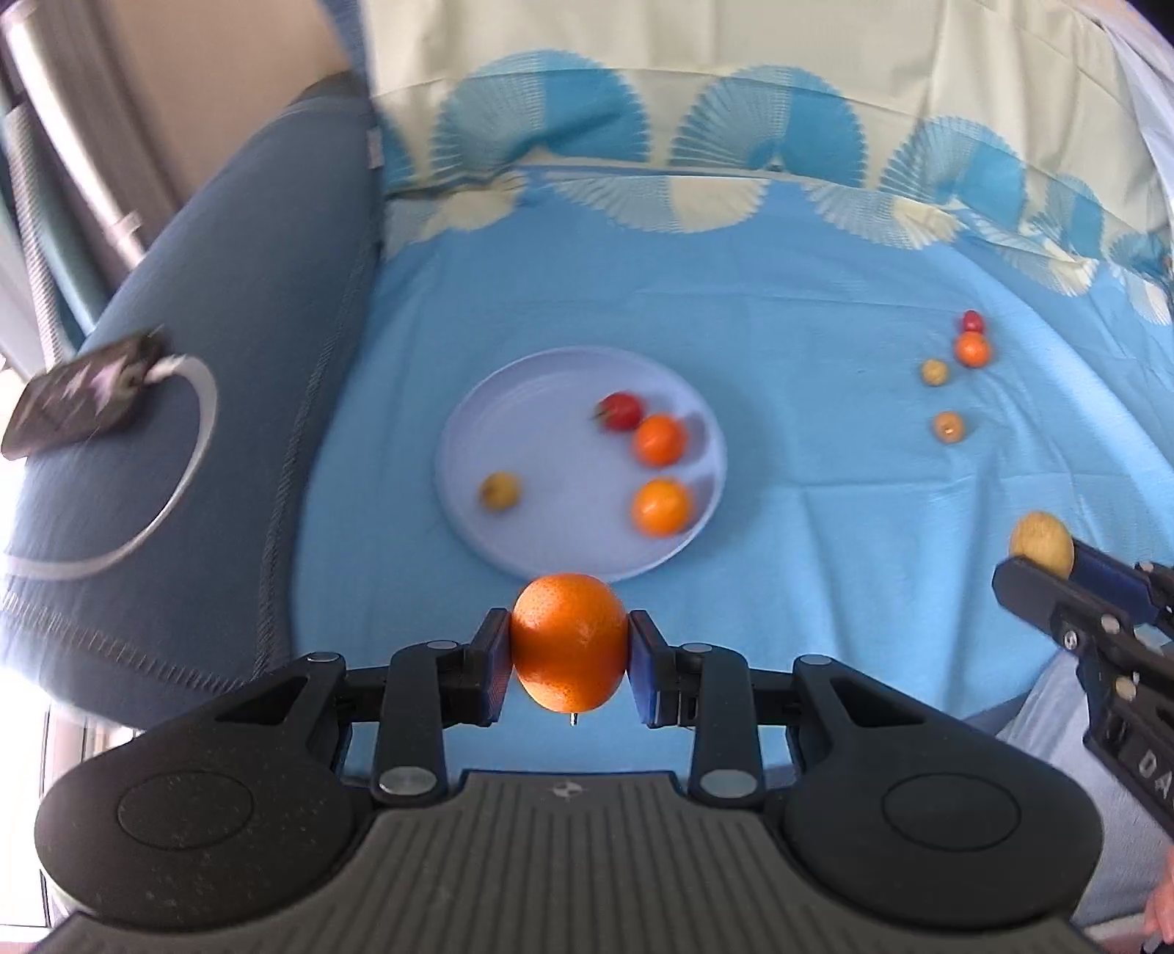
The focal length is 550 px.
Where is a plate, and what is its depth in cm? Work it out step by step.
Pixel: (513, 544)
Endpoints: (435, 457), (726, 469)
Span in the image = sqrt((726 - 435)^2 + (469 - 457)^2) = 291 px
Real span ≈ 20.3 cm
Depth = focal length * real span / span in the image = 550 * 20.3 / 291 = 38.4 cm
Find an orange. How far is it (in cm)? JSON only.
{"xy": [570, 641], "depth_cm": 13.1}
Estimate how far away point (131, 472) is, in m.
0.235
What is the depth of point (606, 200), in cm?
56.5
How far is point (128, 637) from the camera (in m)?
0.205
